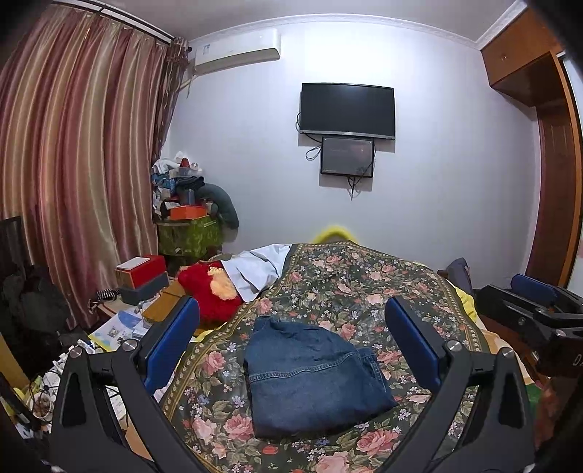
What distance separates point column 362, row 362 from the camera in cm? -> about 37.5 centimetres
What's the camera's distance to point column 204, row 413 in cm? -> about 31.2 centimetres
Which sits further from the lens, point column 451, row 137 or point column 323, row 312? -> point column 451, row 137
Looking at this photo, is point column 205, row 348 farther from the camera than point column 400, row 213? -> nope
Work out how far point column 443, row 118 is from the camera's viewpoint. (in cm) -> about 136.1 centimetres
